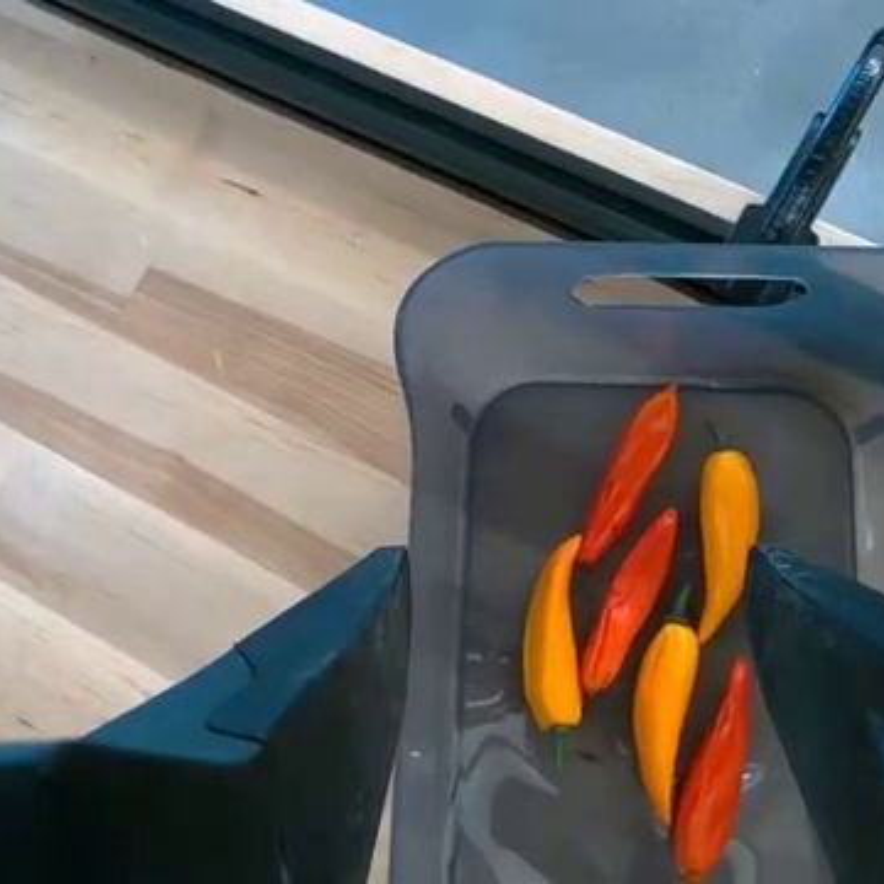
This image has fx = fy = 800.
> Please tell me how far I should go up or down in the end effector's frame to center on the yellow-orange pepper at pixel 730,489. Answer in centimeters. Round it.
4 cm down
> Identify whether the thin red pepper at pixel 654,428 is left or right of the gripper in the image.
right
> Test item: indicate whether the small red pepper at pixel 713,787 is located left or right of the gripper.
right
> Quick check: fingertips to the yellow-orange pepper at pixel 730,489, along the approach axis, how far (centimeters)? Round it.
12 cm
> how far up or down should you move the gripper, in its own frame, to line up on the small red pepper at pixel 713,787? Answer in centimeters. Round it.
11 cm down
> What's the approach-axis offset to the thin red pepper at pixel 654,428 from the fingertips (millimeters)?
133 mm
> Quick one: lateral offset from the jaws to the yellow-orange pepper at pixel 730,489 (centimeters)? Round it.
5 cm to the right
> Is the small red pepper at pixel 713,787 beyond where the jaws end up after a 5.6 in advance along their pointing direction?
no
